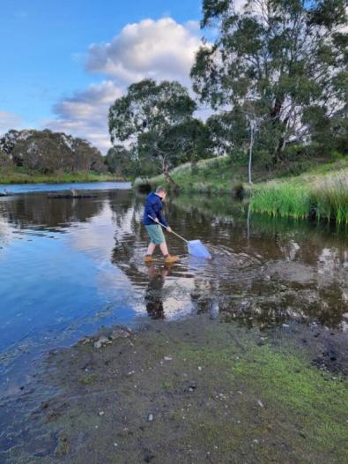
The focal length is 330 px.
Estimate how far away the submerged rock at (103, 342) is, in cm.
476.2
